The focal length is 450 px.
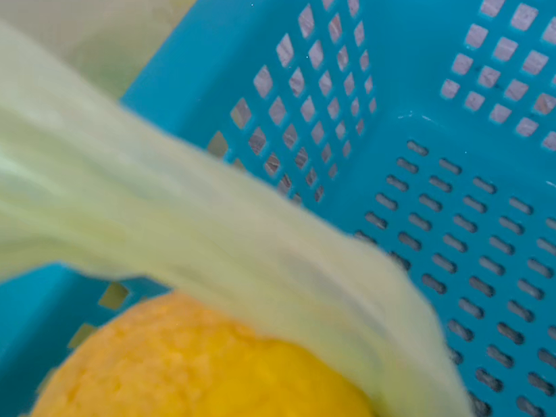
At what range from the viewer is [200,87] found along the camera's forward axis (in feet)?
0.340

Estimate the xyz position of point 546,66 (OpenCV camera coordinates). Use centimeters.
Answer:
(9.1, -4.6, 15.6)

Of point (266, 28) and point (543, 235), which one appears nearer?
point (266, 28)

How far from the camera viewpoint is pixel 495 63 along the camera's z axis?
0.165 metres

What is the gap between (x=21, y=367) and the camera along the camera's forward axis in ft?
0.306

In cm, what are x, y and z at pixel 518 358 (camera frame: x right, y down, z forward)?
(8.7, 5.0, 17.6)

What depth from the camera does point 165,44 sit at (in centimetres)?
10.6

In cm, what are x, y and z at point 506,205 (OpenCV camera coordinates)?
(9.2, -0.2, 19.0)

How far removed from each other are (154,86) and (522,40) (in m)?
0.126

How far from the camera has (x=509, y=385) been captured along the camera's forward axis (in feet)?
0.572

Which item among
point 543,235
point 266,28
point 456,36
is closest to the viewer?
point 266,28

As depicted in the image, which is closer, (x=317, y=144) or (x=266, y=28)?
(x=266, y=28)

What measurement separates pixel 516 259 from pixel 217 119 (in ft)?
0.447

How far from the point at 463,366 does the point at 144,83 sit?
148 millimetres

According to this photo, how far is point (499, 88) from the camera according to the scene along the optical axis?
172mm

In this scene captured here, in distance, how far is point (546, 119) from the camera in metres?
0.171

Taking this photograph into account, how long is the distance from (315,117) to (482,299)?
3.70 inches

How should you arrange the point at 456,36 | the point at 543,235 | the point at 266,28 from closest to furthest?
the point at 266,28 < the point at 456,36 < the point at 543,235

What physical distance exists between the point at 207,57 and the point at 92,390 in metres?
0.069

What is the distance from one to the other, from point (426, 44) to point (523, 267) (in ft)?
0.291

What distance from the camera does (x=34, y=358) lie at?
95mm

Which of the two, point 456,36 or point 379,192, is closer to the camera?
point 456,36

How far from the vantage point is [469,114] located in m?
0.190
